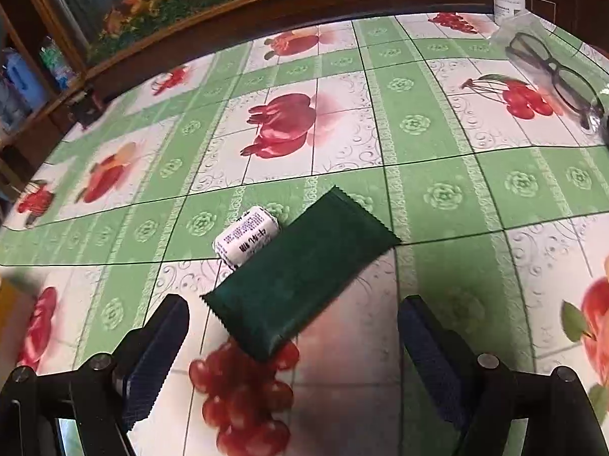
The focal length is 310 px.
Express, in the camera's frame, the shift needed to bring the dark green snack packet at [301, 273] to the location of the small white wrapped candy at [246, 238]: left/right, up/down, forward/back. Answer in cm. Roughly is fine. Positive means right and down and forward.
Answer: [-3, -2, 1]
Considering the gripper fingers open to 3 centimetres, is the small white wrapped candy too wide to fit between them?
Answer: No
